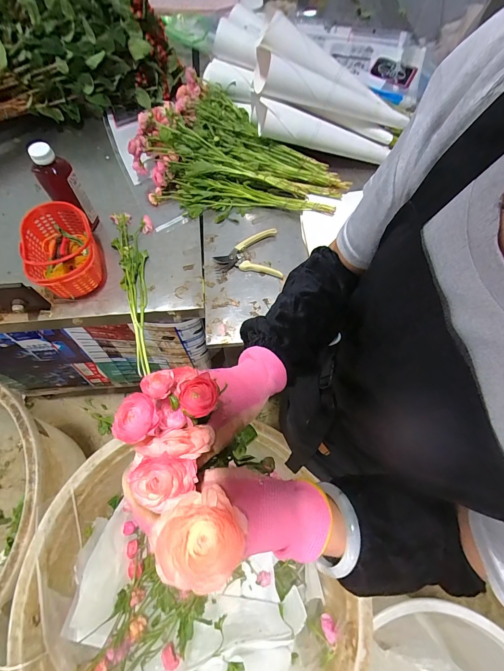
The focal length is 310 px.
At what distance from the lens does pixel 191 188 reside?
2.733 feet

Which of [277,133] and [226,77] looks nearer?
[277,133]

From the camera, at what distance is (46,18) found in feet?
3.28

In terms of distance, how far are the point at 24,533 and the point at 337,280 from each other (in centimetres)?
86.8

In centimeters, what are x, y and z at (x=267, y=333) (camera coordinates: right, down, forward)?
(1.5, -0.2, 31.0)

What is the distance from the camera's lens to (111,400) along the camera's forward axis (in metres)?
1.41

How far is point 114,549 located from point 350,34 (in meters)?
1.89

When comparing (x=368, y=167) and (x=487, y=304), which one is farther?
(x=368, y=167)

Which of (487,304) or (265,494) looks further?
(265,494)

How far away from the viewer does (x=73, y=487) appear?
74.0cm

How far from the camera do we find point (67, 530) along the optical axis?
2.434 ft

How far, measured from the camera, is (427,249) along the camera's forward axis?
0.772ft

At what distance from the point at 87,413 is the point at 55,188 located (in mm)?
1023

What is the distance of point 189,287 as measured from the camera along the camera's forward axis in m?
0.73

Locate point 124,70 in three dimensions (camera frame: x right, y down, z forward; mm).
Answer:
(-432, -896, 1048)

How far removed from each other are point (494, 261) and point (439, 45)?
242.9 centimetres

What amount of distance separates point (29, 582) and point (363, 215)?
94.7 cm

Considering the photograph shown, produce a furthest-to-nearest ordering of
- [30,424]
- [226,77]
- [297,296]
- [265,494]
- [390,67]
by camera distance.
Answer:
[390,67] → [226,77] → [30,424] → [297,296] → [265,494]

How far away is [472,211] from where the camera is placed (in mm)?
205

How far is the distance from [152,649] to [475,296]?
1077 millimetres

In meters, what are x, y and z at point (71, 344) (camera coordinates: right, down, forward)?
(-0.555, 0.026, 0.954)

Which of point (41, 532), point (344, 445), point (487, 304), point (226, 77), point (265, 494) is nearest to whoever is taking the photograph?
point (487, 304)

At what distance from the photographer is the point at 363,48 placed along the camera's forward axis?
1.14 m
